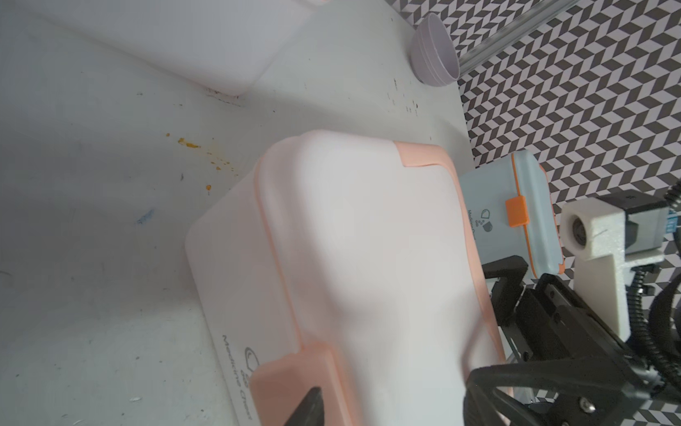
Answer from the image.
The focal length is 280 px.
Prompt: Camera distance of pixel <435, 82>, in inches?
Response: 21.7 in

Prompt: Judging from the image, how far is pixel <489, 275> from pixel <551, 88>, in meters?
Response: 0.638 m

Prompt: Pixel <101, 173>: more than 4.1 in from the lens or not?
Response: yes

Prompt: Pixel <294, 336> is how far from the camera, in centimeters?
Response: 12.4 cm

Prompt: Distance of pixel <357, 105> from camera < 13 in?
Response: no

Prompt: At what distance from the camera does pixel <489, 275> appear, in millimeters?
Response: 230 mm

